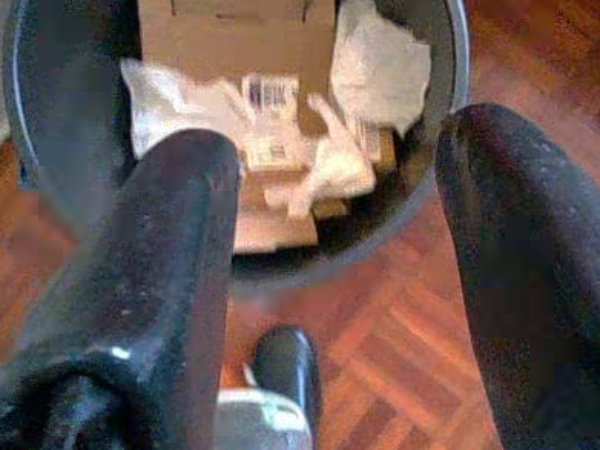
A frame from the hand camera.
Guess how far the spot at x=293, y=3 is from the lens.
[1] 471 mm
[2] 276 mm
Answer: 1
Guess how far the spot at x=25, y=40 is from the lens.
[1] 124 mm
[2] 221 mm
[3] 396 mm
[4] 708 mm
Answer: 3
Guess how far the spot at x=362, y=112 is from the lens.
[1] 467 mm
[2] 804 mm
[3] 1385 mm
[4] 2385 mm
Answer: 1
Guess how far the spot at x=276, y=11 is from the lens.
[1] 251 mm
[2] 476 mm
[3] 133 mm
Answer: 2
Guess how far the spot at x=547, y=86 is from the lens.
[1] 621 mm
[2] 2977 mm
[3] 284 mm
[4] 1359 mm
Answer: 1
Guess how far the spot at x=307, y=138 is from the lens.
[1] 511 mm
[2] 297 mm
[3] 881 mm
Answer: 1
